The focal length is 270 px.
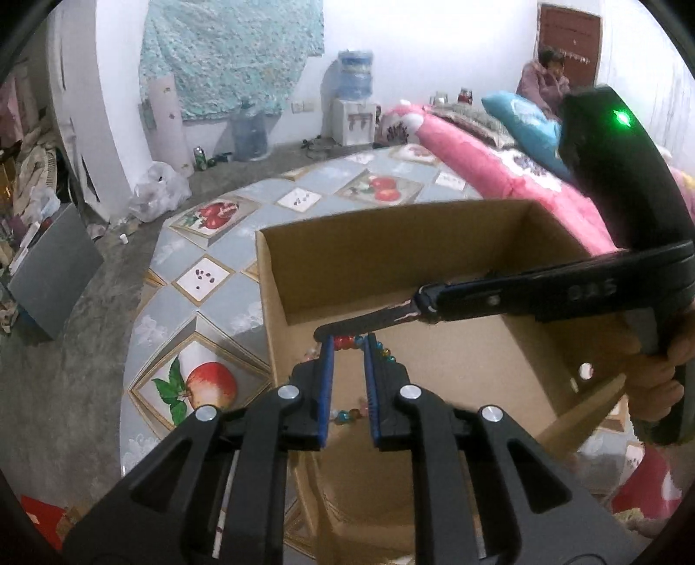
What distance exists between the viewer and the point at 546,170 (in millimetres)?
551

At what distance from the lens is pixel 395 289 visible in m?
0.290

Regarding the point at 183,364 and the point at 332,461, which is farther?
the point at 183,364

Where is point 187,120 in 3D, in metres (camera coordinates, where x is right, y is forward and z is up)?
(-1.170, 1.423, 1.131)

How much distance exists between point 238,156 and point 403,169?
165.4 cm

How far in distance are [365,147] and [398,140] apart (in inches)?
46.42

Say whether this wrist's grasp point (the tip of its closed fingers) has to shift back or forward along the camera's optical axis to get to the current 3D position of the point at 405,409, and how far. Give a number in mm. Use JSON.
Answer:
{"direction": "back", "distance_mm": 56}

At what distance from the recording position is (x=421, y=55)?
1508 mm

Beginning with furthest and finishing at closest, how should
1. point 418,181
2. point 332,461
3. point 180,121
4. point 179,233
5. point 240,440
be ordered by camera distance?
point 180,121
point 418,181
point 179,233
point 332,461
point 240,440

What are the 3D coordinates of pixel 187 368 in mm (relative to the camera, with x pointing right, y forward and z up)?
(-165, 224, -94)

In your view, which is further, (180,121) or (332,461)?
(180,121)

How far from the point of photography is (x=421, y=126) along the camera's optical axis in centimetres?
66.3

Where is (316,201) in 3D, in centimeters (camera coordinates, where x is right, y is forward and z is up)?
(-5.4, 42.5, 12.3)

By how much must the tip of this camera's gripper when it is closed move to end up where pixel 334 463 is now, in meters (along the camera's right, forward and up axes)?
(-0.012, 0.045, -0.115)

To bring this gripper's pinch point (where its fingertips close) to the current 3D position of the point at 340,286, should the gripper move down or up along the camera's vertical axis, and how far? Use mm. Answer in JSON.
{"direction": "up", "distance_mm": 25}

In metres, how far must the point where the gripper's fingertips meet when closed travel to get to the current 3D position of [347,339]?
0.123

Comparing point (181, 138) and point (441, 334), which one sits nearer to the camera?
point (441, 334)

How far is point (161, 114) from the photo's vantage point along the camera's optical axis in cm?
117.0

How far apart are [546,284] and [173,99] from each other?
79.29 inches

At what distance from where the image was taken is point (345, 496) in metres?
0.156

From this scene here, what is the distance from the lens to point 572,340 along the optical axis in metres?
0.216

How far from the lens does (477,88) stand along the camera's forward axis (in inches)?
71.97

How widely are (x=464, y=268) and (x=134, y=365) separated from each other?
407mm

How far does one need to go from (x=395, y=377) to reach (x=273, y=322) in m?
0.091

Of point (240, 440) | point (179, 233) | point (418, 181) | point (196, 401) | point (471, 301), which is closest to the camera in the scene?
point (240, 440)

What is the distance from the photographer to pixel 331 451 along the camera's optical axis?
0.601 feet

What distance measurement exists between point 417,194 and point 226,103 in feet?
5.898
